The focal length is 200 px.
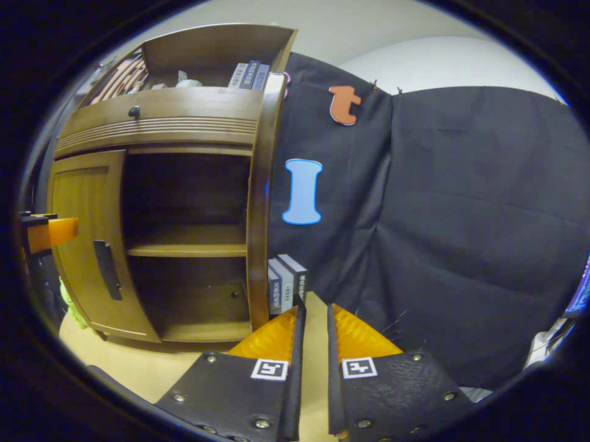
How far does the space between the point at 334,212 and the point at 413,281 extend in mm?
495

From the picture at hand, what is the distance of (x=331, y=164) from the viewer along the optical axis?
31.79 inches

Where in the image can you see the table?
(121, 362)

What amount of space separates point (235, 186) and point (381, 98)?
3.199 ft

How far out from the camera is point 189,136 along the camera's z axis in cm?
27.2

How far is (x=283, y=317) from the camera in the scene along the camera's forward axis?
0.122 metres

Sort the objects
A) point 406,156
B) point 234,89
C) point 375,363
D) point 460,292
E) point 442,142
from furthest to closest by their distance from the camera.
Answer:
point 406,156 → point 442,142 → point 460,292 → point 234,89 → point 375,363

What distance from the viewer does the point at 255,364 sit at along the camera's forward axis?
2.49 inches

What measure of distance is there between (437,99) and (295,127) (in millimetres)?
733

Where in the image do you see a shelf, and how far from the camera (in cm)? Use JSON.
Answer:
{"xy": [187, 248], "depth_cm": 34.2}

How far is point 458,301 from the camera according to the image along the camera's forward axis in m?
0.495

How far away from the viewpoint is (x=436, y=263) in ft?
2.033

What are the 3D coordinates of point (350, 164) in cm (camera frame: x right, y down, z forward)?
(24.5, -29.5, 83.7)

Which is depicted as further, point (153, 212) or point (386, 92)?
point (386, 92)

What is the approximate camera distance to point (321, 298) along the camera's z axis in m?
0.926

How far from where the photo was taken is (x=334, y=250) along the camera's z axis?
893mm

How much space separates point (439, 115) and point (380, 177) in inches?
19.04

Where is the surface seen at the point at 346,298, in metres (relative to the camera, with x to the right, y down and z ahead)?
(0.274, 0.474, 0.964)

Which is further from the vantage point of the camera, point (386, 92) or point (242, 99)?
point (386, 92)
